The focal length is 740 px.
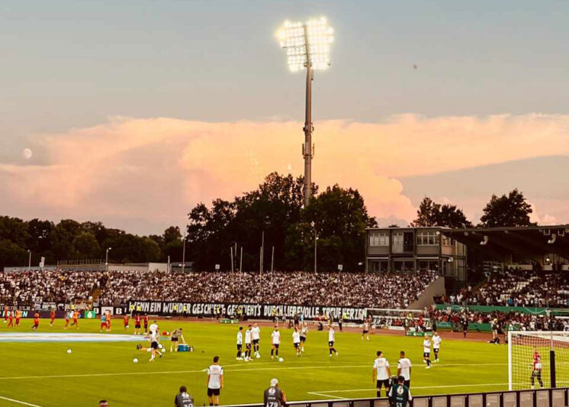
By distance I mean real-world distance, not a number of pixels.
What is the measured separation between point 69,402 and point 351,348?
2954 centimetres

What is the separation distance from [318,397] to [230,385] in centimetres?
471

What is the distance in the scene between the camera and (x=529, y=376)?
33.8 metres

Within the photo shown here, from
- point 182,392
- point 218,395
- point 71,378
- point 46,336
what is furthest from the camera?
point 46,336

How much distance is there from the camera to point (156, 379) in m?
32.9

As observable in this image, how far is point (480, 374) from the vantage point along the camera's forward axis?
37.5 meters

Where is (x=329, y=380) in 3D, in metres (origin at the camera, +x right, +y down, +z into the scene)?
(2.08, 8.10, 33.72)

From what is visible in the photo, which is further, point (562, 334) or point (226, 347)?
point (226, 347)

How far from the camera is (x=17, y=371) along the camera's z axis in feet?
115

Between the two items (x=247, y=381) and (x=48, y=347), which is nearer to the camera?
(x=247, y=381)

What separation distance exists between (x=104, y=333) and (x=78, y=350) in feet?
60.4

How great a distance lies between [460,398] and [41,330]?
2200 inches

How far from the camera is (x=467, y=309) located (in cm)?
7781

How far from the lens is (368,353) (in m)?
49.0

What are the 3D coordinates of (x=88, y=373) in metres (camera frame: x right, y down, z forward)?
(-9.25, 8.01, 34.72)

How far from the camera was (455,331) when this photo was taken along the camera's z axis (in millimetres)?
73688

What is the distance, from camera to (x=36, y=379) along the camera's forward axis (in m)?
32.3

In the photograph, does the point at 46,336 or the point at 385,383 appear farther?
the point at 46,336

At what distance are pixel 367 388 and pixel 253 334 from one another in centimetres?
1234

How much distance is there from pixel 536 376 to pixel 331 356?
55.8 ft

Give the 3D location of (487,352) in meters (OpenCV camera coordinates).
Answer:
(14.34, 10.49, 52.00)

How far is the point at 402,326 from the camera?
256 feet

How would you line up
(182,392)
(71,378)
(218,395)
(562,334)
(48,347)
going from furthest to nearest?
(48,347)
(562,334)
(71,378)
(218,395)
(182,392)
